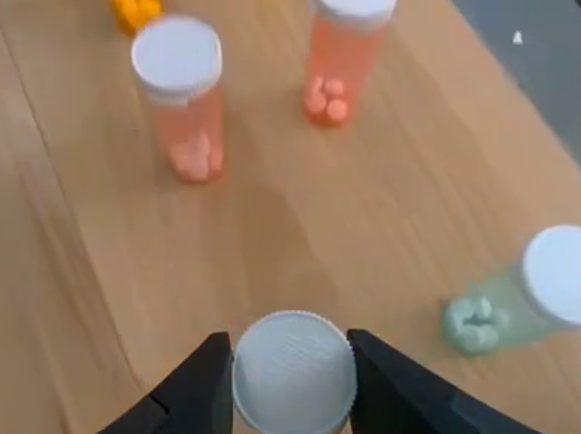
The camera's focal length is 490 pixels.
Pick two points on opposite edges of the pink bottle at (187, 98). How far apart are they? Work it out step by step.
True span ≈ 2.3 cm
Opposite edges: (149, 99), (220, 98)
Span in pixels = √((220 - 149)² + (99 - 98)²) = 71 px
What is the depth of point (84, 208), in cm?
19.2
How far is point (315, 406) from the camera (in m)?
0.095
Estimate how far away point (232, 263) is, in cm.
18.4
